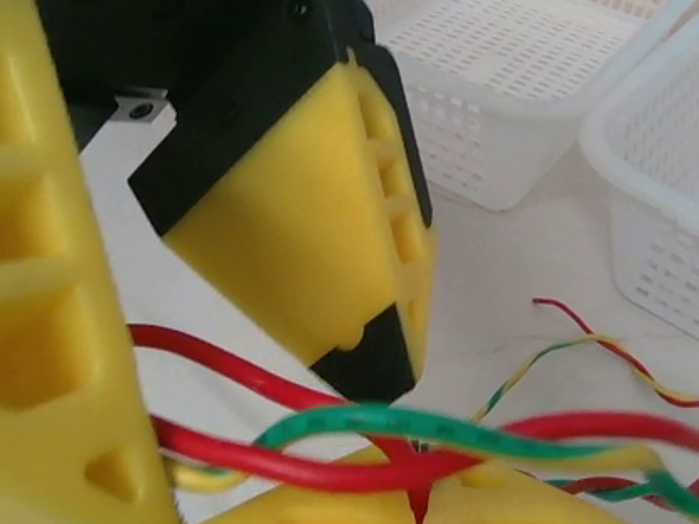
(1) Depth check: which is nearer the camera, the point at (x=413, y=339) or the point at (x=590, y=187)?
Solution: Should be the point at (x=413, y=339).
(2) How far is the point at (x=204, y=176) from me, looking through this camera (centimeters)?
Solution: It's roughly 14.0 cm from the lens.
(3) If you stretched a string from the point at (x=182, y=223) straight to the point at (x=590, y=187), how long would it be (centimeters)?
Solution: Looks like 32.8 cm.
